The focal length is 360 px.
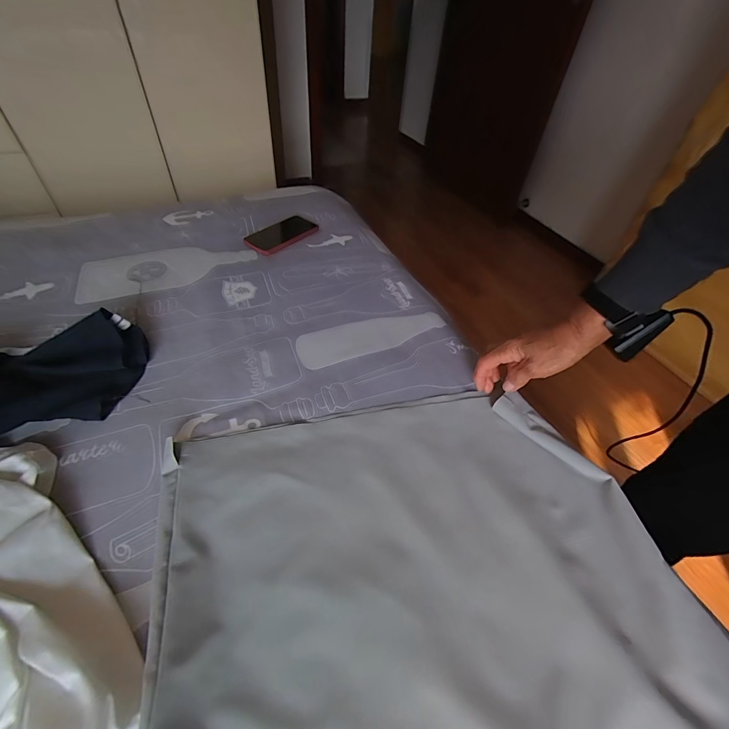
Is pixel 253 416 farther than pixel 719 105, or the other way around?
pixel 719 105

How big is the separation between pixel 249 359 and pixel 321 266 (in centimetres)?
26.6

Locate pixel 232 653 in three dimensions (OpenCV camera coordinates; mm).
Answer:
(-117, 255, 315)

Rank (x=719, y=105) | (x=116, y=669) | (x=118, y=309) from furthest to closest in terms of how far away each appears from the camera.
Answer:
(x=719, y=105) > (x=118, y=309) > (x=116, y=669)

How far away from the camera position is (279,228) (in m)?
0.804

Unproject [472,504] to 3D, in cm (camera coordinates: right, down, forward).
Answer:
(12.5, 16.2, 41.0)

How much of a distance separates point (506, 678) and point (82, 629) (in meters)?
0.371

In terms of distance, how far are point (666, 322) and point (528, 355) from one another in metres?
0.153

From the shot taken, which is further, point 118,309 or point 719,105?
point 719,105

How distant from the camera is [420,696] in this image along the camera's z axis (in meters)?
0.302

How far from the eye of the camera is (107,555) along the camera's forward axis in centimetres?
36.6

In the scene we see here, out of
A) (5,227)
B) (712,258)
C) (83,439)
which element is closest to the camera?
(712,258)

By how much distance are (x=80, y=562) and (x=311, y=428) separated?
26.8 centimetres

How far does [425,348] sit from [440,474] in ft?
0.717

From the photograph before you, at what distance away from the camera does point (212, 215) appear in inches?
31.66

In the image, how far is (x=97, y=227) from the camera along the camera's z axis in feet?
2.326

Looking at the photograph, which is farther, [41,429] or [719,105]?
[719,105]

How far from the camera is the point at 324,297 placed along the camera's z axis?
64.6 centimetres

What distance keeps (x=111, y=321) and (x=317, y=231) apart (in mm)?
450

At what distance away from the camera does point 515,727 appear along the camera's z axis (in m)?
0.287

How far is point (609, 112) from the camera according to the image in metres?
1.437

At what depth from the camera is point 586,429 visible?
110.8 cm

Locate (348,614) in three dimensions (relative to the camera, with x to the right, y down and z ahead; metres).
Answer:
(-0.016, 0.241, 0.344)
